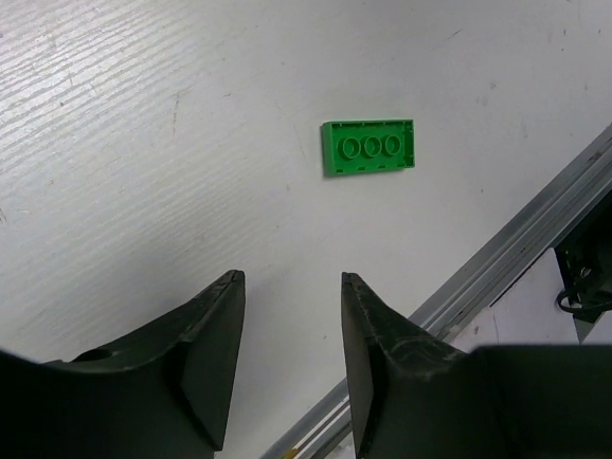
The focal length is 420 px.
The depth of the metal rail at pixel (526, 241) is 36.3 centimetres.
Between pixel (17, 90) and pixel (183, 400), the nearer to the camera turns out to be pixel (183, 400).
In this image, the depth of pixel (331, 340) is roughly 27.7 centimetres.
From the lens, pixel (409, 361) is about 7.1 centimetres away.
